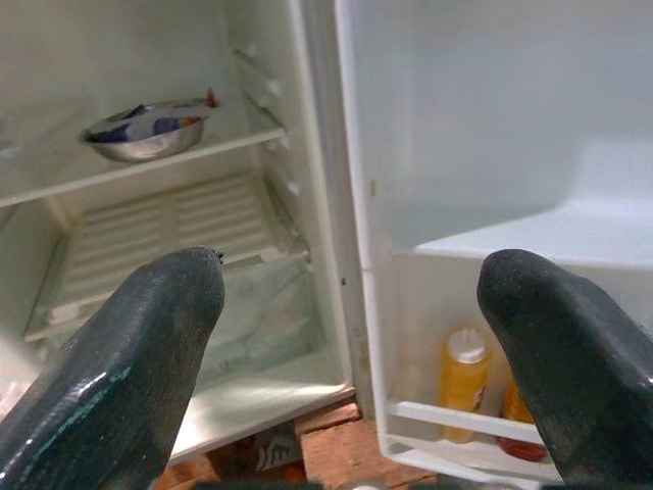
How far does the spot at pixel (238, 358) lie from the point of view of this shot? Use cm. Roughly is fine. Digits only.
68
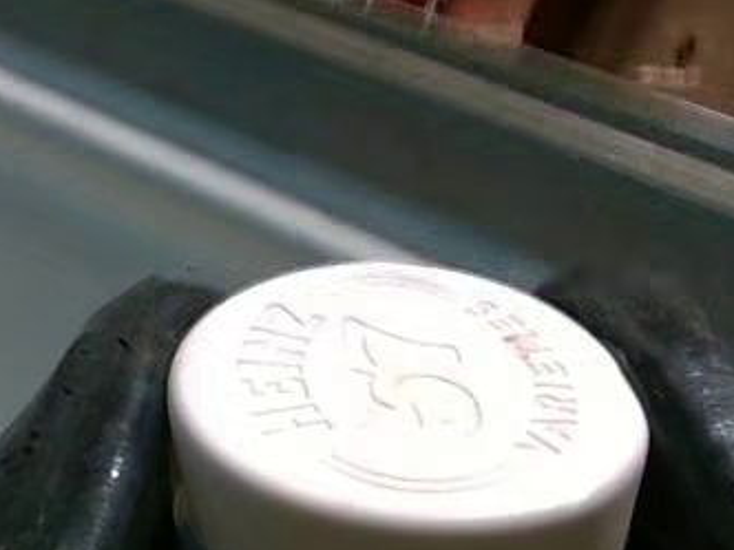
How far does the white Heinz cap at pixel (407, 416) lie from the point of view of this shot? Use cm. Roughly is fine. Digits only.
7
